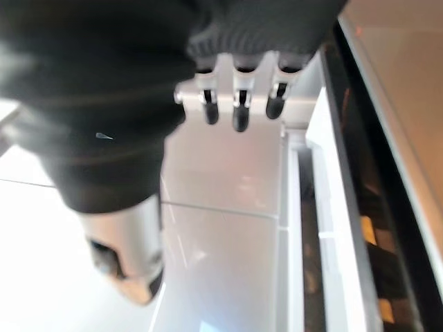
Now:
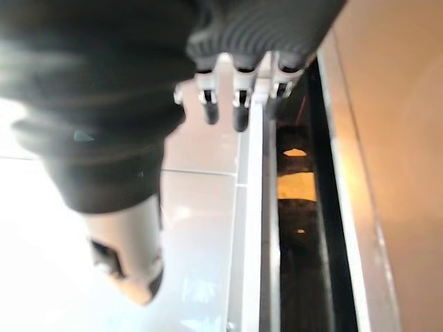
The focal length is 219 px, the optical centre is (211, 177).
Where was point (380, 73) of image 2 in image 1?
[432, 135]
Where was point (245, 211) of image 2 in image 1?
[288, 255]
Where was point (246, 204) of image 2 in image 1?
[288, 248]
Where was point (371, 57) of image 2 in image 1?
[422, 123]
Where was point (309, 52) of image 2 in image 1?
on the gripper
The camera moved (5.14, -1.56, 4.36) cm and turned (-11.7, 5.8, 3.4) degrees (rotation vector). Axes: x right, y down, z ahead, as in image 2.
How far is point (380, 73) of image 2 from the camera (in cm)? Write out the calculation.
Same point in image 1: (432, 135)
Lens distortion: small
Without the rotation = (432, 135) rotated by (11.7, -5.8, -3.4) degrees = (400, 80)
Disparity in x = 400 - 380 = 20 px
Pixels from centre = 400 - 211 = 189 px
Depth = (focal length · move right - pixels from centre · move ahead) / disparity = (219 · 5.14 - 189 · 4.36) / 20 = (1125.66 - 824.04) / 20 = 301.62 / 20 = 15.1 cm
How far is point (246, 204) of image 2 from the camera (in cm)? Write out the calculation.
Same point in image 1: (288, 248)
Lens distortion: small
Without the rotation = (288, 248) rotated by (11.7, -5.8, -3.4) degrees = (264, 196)
Disparity in x = 264 - 246 = 18 px
Pixels from centre = 264 - 211 = 53 px
Depth = (focal length · move right - pixels from centre · move ahead) / disparity = (219 · 5.14 - 53 · 4.36) / 18 = (1125.66 - 231.08) / 18 = 894.58 / 18 = 49.7 cm
